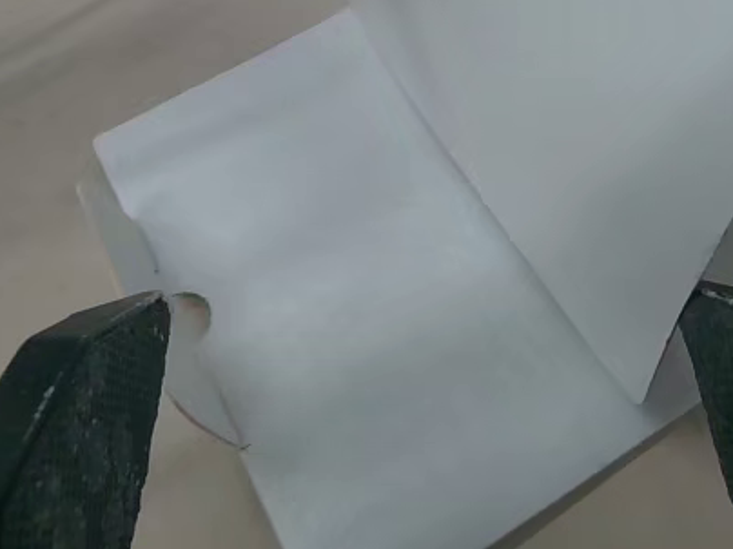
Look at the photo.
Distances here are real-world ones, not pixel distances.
Prompt: Estimate the distance that separates point 325,366 and point 254,288.
Response: 1.1 inches

Prompt: Identify the one closer to the camera: point 254,288 or point 723,412.
Response: point 723,412

Prompt: Tell me which of point 2,66 and point 501,207 is more distant from the lens.
Response: point 2,66

Prompt: Say how far point 723,412 is from point 501,207.
Response: 3.0 inches

Prompt: Point 271,359 — depth?
Response: 6.1 inches

Prompt: Depth reading at point 456,250?
Response: 6.4 inches

Prompt: dist point 271,359 to point 456,250?
Response: 1.9 inches

